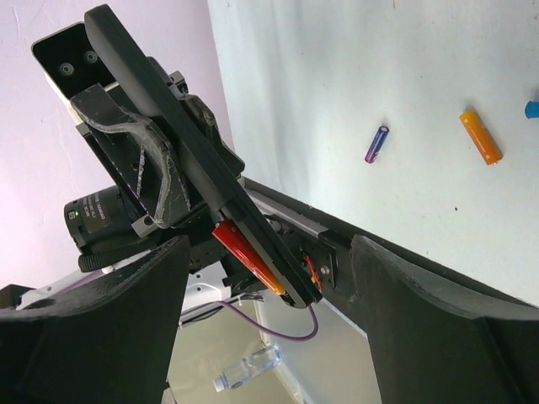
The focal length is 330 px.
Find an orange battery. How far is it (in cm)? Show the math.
Position in the image: (470, 119)
Opposite edges: (466, 111), (496, 162)
Size in pixels = sqrt((496 - 466)^2 + (162 - 111)^2) = 59 px
Physical size ≈ 4.4 cm
Depth = focal length * physical size / size in pixels = 330 * 4.4 / 59 = 24.6 cm
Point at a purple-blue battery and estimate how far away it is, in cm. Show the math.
Position in the image: (382, 130)
Opposite edges: (368, 163), (385, 126)
Size in pixels = sqrt((385 - 368)^2 + (163 - 126)^2) = 41 px
Physical size ≈ 4.3 cm
Depth = focal length * physical size / size in pixels = 330 * 4.3 / 41 = 34.6 cm
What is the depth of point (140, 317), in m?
0.09
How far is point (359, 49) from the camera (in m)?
0.33
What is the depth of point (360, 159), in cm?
37.8
